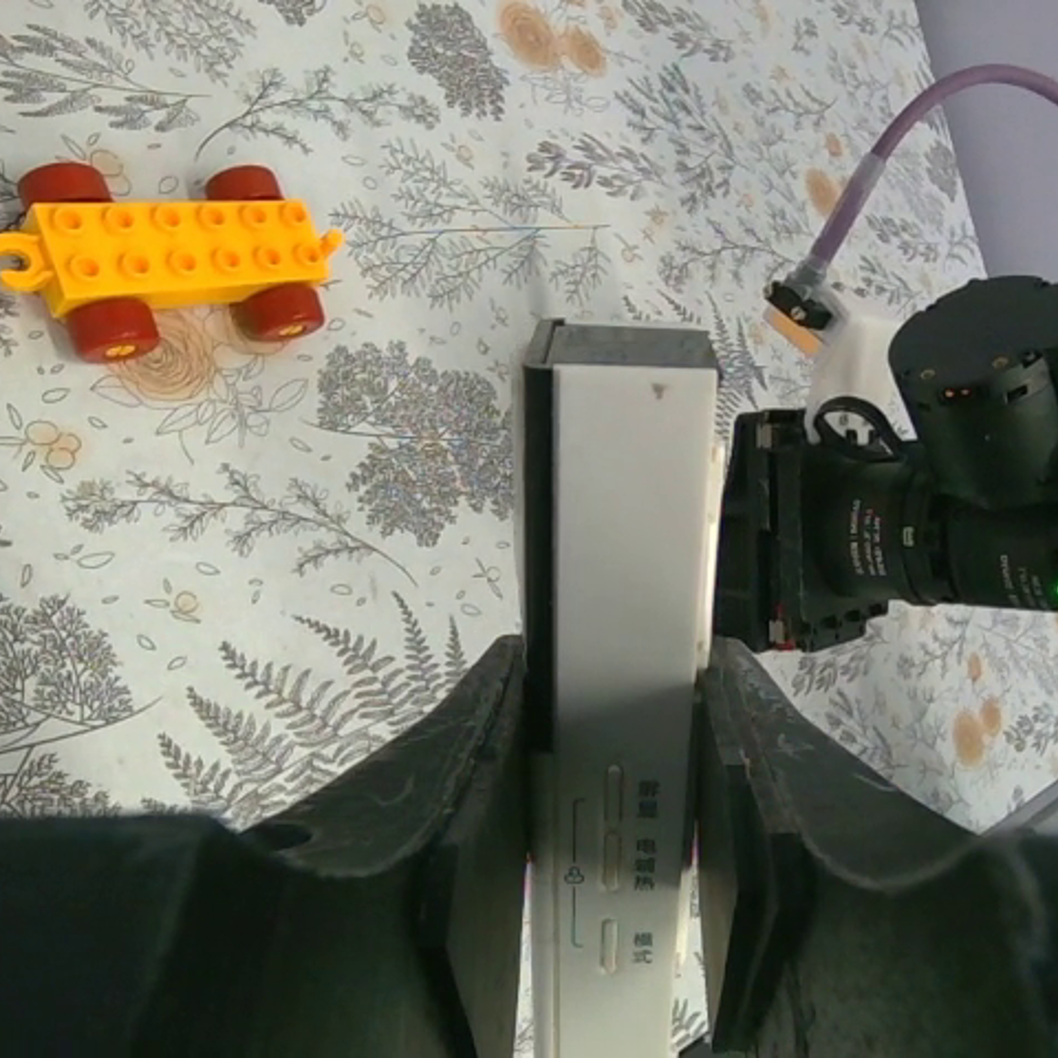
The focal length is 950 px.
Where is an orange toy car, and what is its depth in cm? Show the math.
Pixel: (120, 258)
Edges: (20, 260), (326, 267)
Apparent size = √((326 - 20)² + (267 - 260)²) = 306 px
Physical size ≈ 10.1 cm
Distance = focal length · physical size / apparent size = 950 · 10.1 / 306 = 31.4 cm
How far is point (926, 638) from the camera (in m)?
0.661
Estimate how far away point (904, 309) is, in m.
0.738
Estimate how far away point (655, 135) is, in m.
0.571
